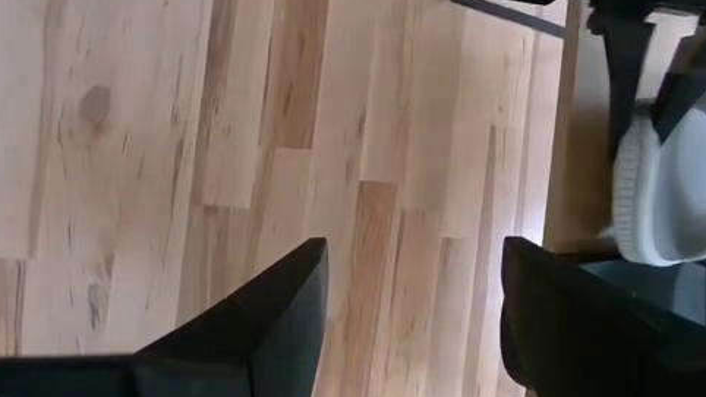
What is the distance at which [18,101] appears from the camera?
0.977 ft

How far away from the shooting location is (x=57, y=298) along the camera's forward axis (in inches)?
12.49

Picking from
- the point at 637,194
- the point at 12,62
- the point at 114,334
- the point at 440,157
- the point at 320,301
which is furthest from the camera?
the point at 440,157

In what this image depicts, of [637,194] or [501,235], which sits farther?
[501,235]

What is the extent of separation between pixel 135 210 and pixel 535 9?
40.9cm

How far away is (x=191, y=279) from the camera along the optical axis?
0.35m

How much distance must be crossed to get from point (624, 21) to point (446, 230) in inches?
9.54

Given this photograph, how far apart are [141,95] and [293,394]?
29.9 centimetres

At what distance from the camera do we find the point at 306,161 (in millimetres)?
378

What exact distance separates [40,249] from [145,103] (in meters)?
0.11

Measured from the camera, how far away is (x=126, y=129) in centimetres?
32.3

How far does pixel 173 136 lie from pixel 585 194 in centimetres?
27.5

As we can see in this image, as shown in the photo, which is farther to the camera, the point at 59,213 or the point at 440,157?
the point at 440,157

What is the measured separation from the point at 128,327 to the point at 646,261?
1.110 feet

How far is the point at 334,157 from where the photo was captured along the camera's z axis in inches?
15.23

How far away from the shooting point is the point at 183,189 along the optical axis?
342 mm

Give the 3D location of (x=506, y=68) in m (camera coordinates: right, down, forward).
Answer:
(0.151, -0.128, 0.452)

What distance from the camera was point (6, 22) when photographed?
11.50 inches

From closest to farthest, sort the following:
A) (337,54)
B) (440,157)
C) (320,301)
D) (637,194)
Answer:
(320,301) → (637,194) → (337,54) → (440,157)

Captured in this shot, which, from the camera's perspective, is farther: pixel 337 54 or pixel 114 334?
pixel 337 54

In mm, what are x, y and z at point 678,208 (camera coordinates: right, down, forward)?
(186, 6, 260)

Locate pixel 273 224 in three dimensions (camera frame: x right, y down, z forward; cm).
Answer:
(-6.1, 2.0, 37.1)

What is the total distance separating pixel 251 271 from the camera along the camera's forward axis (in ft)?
1.21
